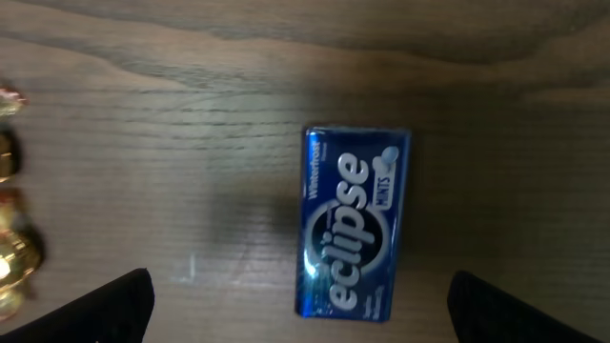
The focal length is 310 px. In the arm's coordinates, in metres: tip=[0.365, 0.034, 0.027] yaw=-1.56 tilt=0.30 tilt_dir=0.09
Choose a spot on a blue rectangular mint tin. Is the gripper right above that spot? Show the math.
Blue rectangular mint tin: pixel (355, 233)
Going straight down, the gripper lands at: (306, 241)
Gap right in the picture: about 0.018 m
Gap up in the picture: about 0.005 m
Picture right, in the arm's axes = (cos(yaw), sin(yaw)) = (cos(-1.56), sin(-1.56)) = (0.011, -1.000)
Picture up, in the arm's axes = (-sin(yaw), cos(yaw)) = (1.000, 0.011)
Move = gap right * picture right + gap up * picture up = 0.018 * (0.011, -1.000) + 0.005 * (1.000, 0.011) = (0.005, -0.018) m
New position = tip + move = (0.365, 0.034) + (0.005, -0.018) = (0.370, 0.016) m
Length of the move = sqrt(0.005^2 + (-0.018)^2) = 0.019 m
Lined up (within 0.02 m)? 0.019 < 0.02, so yes
